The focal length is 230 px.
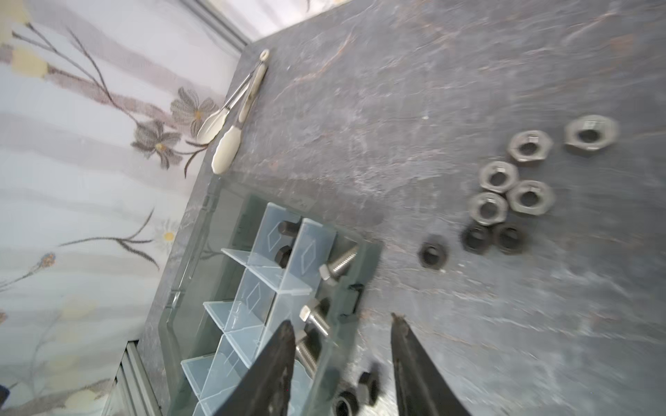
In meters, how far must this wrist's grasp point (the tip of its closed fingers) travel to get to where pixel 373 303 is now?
0.149

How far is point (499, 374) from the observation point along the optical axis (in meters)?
0.167

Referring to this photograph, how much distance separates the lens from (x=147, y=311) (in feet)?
1.849

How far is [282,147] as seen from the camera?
0.384 m

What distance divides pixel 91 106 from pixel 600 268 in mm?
733

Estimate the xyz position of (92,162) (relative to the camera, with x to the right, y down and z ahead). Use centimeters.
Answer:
(-48.6, -6.7, 45.7)

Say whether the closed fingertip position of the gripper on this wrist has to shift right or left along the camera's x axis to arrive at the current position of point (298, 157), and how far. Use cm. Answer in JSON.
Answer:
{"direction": "left", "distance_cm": 6.4}

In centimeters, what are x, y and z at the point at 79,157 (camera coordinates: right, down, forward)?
(-49.6, -7.3, 44.3)

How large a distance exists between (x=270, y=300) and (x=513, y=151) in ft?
0.985

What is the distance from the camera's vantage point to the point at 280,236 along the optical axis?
296mm

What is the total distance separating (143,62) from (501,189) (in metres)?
0.665

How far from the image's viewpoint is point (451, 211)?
0.211m

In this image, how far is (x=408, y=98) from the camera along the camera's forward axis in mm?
268

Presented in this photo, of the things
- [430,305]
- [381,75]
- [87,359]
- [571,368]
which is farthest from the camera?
[87,359]

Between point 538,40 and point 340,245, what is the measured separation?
25.6cm

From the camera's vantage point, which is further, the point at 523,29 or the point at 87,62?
the point at 87,62

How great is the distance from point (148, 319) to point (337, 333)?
0.546m

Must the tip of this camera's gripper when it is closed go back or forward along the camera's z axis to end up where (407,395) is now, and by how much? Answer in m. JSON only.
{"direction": "back", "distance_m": 0.034}

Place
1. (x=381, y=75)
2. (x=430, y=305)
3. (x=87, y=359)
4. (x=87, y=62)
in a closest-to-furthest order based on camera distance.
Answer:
(x=430, y=305) → (x=381, y=75) → (x=87, y=62) → (x=87, y=359)

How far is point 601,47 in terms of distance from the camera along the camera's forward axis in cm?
17.8

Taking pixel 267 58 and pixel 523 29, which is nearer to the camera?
pixel 523 29

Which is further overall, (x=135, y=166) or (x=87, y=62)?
(x=135, y=166)

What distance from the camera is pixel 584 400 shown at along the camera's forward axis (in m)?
0.142

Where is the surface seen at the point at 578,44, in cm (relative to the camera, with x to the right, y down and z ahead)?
(18.9, -11.6, 18.7)

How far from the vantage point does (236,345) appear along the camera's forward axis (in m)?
0.247

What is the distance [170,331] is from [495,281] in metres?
0.537

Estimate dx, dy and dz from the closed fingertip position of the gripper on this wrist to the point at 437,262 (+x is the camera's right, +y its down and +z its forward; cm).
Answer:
(8.3, 0.0, 10.6)
